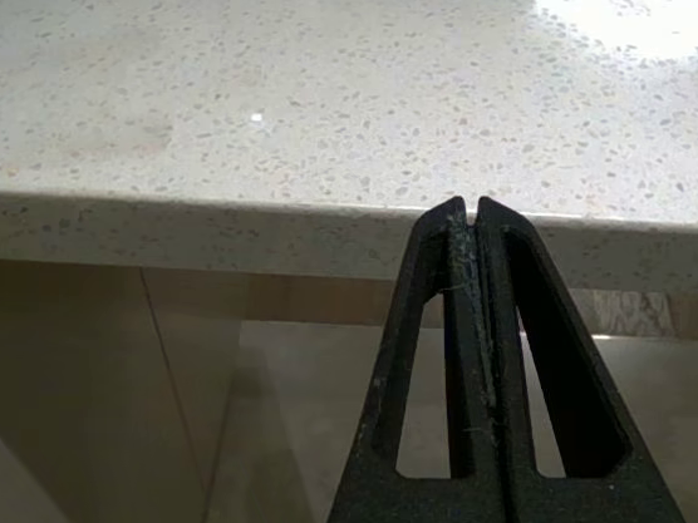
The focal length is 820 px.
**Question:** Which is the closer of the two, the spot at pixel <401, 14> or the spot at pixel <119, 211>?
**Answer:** The spot at pixel <119, 211>.

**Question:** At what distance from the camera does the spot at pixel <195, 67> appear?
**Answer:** 13.2 inches.

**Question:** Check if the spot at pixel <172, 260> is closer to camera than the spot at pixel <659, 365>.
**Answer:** Yes.

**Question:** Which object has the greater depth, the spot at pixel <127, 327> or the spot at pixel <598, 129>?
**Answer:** The spot at pixel <127, 327>.

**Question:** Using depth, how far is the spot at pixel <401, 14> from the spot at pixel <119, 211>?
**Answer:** 6.3 inches.

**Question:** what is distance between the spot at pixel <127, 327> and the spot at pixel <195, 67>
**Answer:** 14.5 inches.

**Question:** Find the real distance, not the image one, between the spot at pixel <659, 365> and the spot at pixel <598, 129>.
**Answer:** 42.1 inches.

